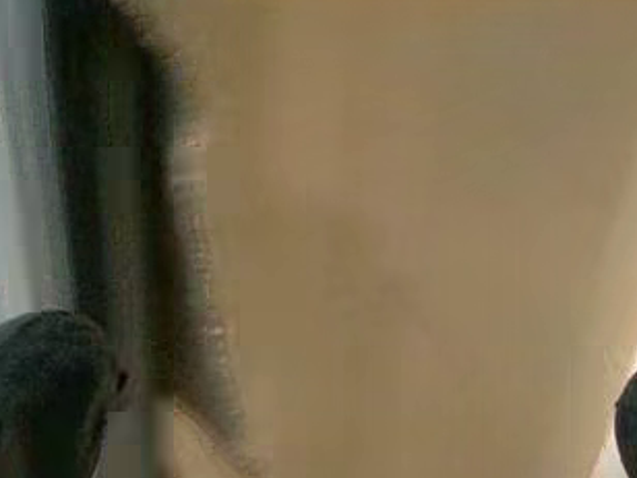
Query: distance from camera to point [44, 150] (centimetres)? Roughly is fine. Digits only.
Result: 18
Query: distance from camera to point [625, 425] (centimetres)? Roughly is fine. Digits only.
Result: 10
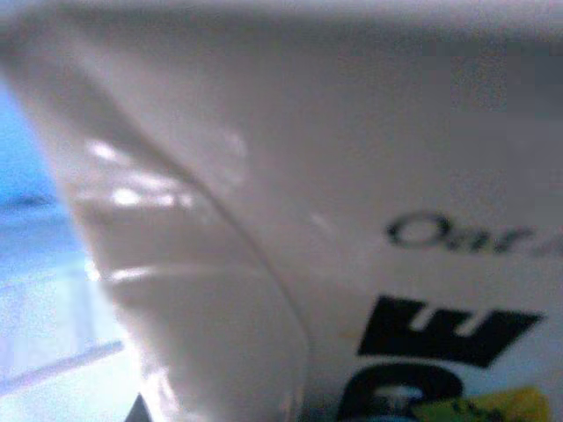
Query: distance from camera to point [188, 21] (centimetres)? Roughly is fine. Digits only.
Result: 6
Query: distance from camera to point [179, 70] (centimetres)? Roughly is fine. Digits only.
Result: 6
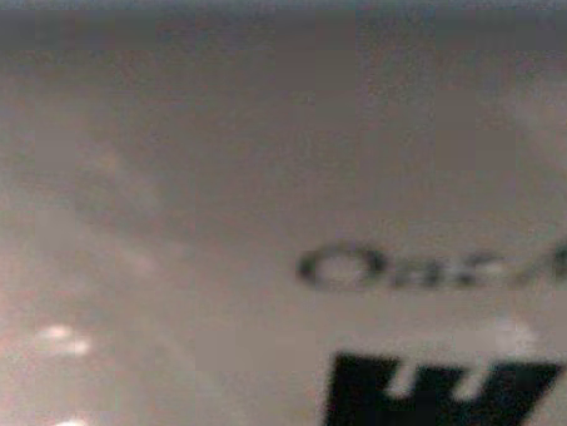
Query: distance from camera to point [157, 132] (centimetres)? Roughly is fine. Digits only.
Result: 8
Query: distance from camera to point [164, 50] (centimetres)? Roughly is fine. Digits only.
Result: 9
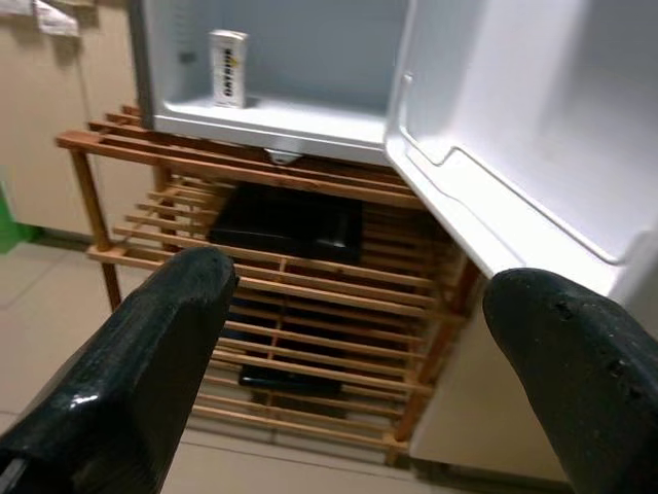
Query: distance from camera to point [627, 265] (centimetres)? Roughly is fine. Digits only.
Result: 19
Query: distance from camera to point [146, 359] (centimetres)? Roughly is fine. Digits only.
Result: 6
